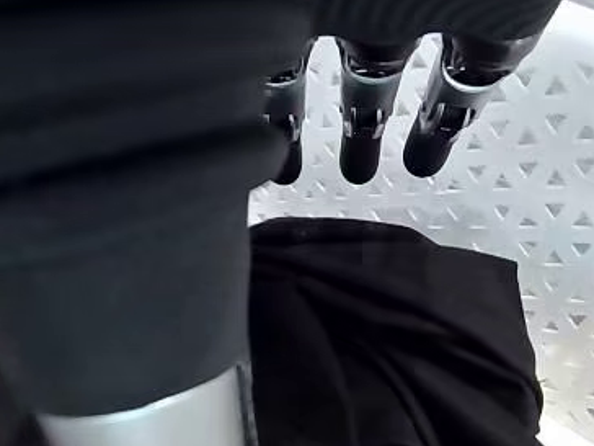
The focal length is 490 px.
Distance of the spot at pixel (195,417) from the lens? (Unit: inches)

2.3 inches

What distance is the spot at pixel (134,169) from the camera at? (Unit: inches)

1.9 inches

Is it the case that the spot at pixel (475,205) lies farther from the camera than the spot at pixel (416,28)? Answer yes or no.

yes

How far does the spot at pixel (134,169) sit from the spot at pixel (35,370)? (Unit: inches)

0.9 inches

What's the distance from my viewpoint to the spot at pixel (260,79)? (Unit: inches)

2.2 inches

farther from camera: the spot at pixel (35,370) or the spot at pixel (464,190)?

the spot at pixel (464,190)

